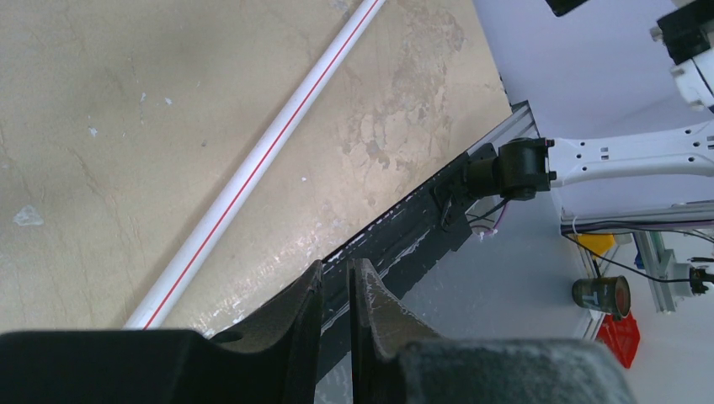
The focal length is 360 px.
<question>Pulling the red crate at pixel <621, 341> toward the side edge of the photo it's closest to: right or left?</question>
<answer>right</answer>
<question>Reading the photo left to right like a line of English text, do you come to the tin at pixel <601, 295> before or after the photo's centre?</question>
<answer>after</answer>
